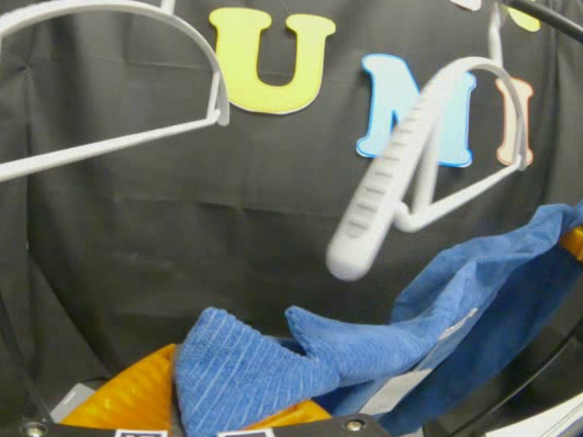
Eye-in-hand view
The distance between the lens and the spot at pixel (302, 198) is 88.6 cm.
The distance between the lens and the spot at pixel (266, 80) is 84.2 cm.
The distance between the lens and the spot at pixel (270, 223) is 88.6 cm.
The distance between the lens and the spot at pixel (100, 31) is 68.0 cm.
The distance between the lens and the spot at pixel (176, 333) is 93.8 cm.
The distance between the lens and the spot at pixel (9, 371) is 69.9 cm.
